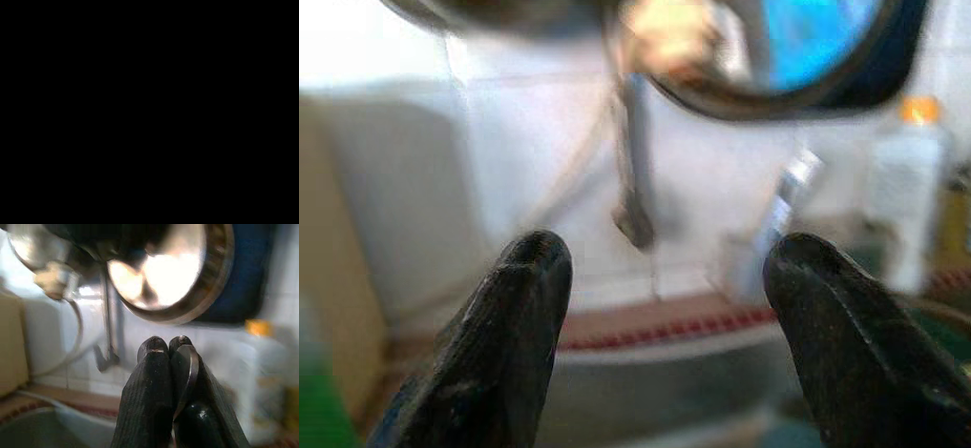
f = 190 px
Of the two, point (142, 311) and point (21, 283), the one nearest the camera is point (142, 311).
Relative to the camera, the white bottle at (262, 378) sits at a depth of 323 mm.
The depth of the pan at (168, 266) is 351 mm.
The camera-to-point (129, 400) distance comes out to 60 mm.
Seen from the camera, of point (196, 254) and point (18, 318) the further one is point (18, 318).
